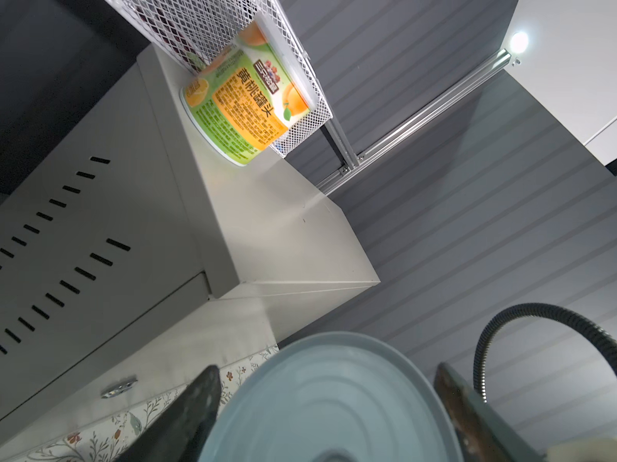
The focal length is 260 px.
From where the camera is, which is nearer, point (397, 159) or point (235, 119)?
point (235, 119)

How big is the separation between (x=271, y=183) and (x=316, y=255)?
3.60 inches

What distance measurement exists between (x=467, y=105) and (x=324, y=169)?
440 millimetres

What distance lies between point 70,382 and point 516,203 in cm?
83.2

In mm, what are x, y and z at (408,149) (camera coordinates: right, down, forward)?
(300, -226, 756)

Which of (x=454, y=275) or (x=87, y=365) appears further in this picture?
(x=454, y=275)

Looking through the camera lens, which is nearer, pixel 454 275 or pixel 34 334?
pixel 34 334

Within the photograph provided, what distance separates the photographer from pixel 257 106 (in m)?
0.198

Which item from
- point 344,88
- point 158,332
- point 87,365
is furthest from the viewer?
point 344,88

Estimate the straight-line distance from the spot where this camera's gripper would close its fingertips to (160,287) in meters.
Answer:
0.129

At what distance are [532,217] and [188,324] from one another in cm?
76.7

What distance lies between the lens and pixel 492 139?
667 mm

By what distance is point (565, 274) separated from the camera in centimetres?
55.9

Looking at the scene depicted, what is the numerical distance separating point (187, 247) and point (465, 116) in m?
0.810

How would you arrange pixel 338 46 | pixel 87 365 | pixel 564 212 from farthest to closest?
pixel 564 212 > pixel 338 46 > pixel 87 365

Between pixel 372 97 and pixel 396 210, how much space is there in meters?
0.296

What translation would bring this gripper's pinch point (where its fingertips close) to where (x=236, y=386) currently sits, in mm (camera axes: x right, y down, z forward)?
(-156, 256, 466)

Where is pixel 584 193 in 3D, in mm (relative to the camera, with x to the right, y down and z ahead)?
(653, -84, 568)

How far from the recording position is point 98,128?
23.5cm

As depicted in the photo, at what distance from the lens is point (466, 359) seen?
613mm

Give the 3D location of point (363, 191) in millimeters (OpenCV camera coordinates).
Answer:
(174, -112, 793)

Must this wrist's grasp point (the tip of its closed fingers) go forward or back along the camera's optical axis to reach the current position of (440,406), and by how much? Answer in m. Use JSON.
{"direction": "back", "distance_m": 0.021}

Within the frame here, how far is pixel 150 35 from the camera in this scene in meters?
0.223

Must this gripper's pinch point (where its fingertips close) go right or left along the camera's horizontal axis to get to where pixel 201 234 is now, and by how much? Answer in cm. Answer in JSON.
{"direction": "left", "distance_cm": 7.1}

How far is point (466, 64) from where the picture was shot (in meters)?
0.656

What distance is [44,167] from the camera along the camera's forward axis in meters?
0.262

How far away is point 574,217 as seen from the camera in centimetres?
56.8
